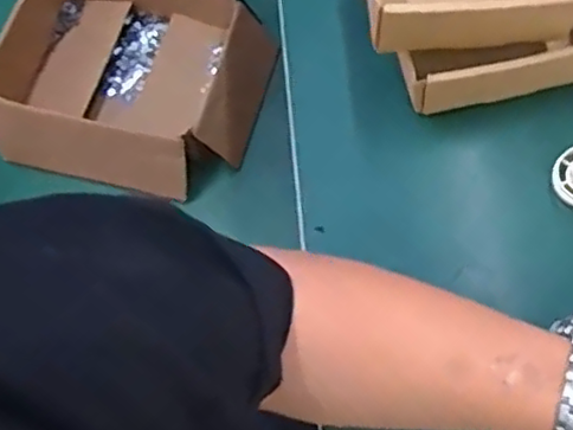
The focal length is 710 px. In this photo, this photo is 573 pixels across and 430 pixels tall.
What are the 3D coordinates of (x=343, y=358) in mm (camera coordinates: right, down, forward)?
(31, 72, 362)

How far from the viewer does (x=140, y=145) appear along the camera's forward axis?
46.73 inches

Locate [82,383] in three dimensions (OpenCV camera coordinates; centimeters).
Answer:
(-6.5, 5.5, 25.6)

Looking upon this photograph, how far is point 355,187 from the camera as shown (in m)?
0.551

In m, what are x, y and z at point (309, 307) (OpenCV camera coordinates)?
(0.014, 0.047, 0.374)

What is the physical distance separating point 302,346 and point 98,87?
41.49 inches

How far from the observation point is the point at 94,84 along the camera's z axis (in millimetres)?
1322

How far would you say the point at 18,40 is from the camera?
1.286m

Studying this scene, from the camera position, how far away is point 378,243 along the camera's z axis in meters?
0.552

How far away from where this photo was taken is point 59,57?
1344mm

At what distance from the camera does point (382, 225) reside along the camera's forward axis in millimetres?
550

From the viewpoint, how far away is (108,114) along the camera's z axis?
132.8cm

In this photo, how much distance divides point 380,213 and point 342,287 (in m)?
0.179

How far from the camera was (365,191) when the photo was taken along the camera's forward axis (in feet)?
1.800
